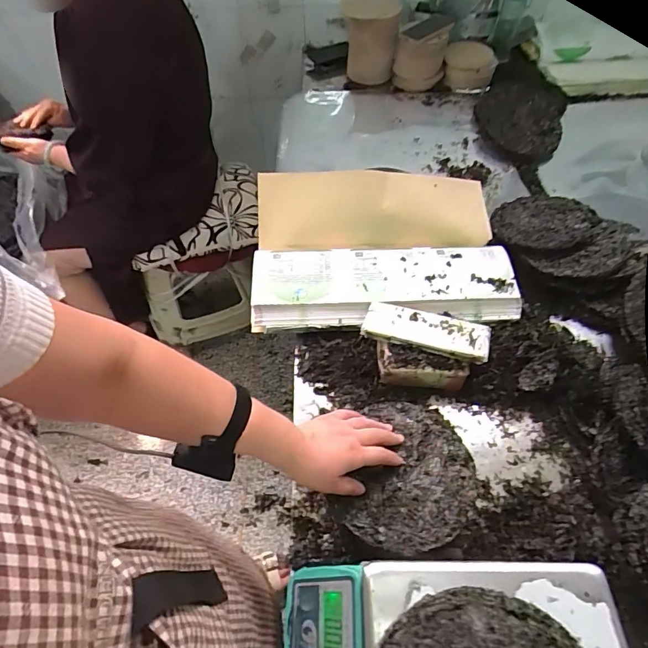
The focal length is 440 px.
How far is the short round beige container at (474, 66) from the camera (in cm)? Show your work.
Edges: (444, 62), (498, 62)
Physical size ≈ 15.9 cm
Size in pixels = 498 - 444 = 54 px
Depth = focal length · physical size / size in pixels = 440 · 15.9 / 54 = 129.6 cm
